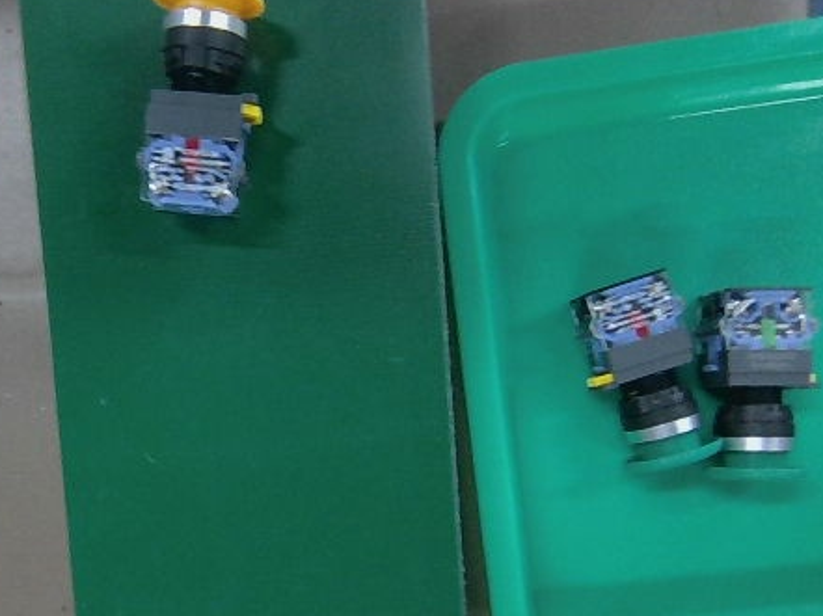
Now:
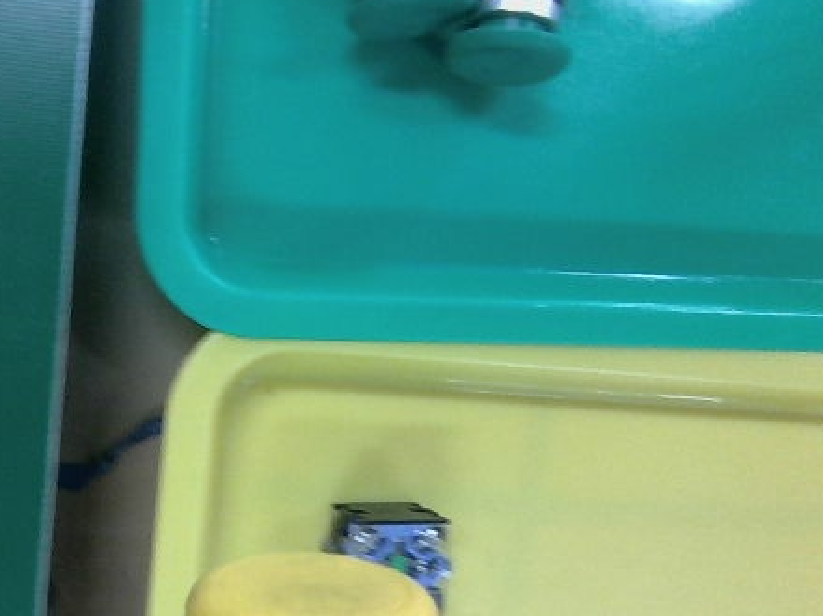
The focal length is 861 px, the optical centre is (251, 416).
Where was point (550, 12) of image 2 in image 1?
[784, 445]
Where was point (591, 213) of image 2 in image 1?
out of view
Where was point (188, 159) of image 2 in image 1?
[525, 587]
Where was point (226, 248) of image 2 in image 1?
out of view
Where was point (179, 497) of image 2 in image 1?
out of view
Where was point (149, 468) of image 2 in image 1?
out of view
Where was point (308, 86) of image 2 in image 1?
[598, 500]
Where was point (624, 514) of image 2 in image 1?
out of view
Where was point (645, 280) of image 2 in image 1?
out of view
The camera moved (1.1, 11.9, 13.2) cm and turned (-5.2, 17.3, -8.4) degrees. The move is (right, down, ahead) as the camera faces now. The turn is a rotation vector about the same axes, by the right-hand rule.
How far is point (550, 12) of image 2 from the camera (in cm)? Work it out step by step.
Match in image 1: (784, 445)
Lens distortion: small
With the camera's turn undone = (784, 445) rotated by (5.2, -17.3, 8.4) degrees = (470, 418)
Parallax in y = 418 − 12 = 406 px
Pixels from centre = 418 − 416 = 2 px
Depth = (focal length × move down − pixels from centre × move ahead) ÷ parallax = (861 × 11.9 − 2 × 13.2) ÷ 406 = (10245.9 − 26.4) ÷ 406 = 10219.5 ÷ 406 = 25.2 cm
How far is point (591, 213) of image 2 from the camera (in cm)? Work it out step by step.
Match in image 1: out of view, so can't triangulate
Depth ≈ 29.6 cm
